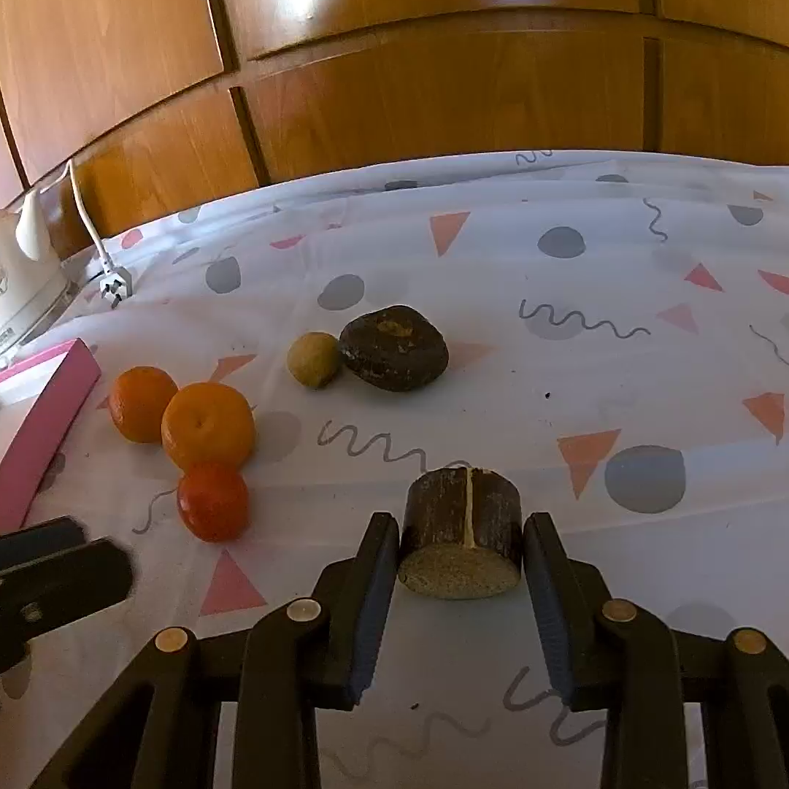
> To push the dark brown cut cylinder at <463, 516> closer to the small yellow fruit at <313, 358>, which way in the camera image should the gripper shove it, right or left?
Left.
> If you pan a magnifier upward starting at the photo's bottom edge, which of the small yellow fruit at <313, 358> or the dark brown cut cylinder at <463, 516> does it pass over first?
The dark brown cut cylinder.
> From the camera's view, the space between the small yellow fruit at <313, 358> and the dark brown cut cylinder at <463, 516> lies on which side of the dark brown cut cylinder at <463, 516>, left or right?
Left.
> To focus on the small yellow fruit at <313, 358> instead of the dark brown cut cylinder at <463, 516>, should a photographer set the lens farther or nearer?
Farther.
